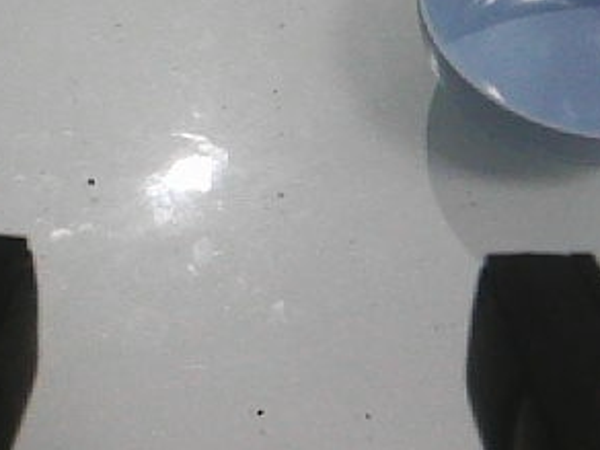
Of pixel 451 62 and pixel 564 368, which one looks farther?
pixel 451 62

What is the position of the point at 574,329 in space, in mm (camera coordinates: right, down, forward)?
(26, 10, 99)

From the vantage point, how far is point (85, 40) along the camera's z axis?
44.8 cm

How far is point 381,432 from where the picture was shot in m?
0.37

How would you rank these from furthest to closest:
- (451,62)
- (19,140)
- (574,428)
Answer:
(19,140) > (451,62) > (574,428)

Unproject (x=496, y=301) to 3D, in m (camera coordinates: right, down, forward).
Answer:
(0.020, 0.007, 0.104)

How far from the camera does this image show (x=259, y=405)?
373mm

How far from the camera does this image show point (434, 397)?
37.7 centimetres

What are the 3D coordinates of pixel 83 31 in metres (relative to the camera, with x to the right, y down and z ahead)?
(-0.099, -0.088, 0.451)

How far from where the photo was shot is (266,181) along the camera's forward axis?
0.42 metres

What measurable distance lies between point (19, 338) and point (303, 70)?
0.35m

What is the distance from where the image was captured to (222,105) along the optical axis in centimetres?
43.3

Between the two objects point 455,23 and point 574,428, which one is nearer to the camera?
point 574,428

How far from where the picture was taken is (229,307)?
0.39 meters

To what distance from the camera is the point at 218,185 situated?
1.361 feet

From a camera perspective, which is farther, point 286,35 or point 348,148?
point 286,35

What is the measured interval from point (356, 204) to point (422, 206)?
0.03 metres

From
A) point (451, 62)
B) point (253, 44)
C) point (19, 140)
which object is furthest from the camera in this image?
point (253, 44)

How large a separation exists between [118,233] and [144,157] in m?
0.04

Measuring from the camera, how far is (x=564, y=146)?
0.38 meters

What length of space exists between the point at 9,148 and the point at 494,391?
349 millimetres

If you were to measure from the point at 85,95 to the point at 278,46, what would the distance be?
89 millimetres
